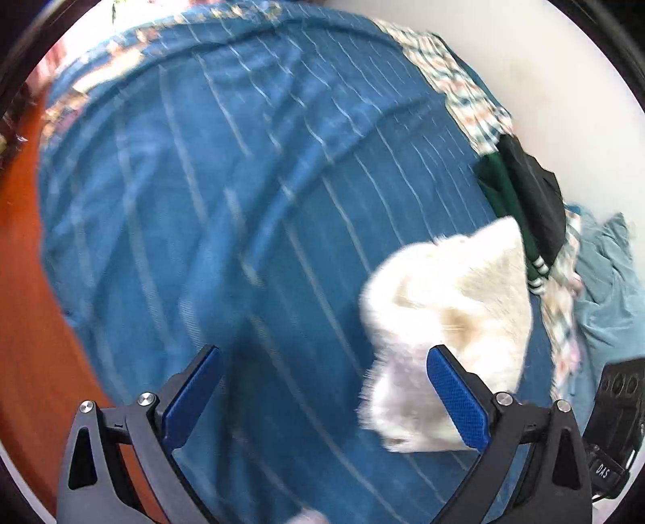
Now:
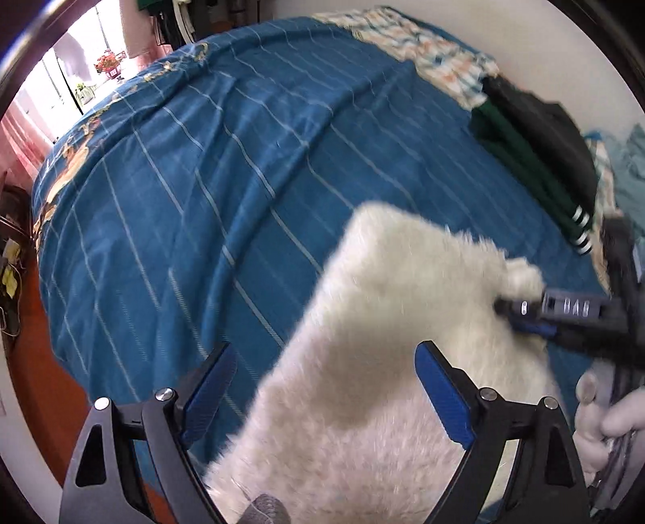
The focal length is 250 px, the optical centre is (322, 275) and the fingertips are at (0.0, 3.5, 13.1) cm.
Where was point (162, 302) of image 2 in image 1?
[213, 218]
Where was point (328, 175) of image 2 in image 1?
[368, 165]
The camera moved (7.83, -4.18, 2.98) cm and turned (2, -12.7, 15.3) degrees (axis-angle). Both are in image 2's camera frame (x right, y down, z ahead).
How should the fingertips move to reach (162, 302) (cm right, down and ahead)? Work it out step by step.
In image 1: (213, 218)
Lens distortion: too large to triangulate
Estimated depth ≈ 18.4 cm
Right of the camera ≈ -13.9 cm
Down from the camera ≈ 2.4 cm
From the fingertips = (right, down, depth) − fingertips = (-13.9, 2.4, 18.4) − (0.0, 3.5, 13.1) = (-13.9, -1.1, 5.3) cm
Between the fingers? no
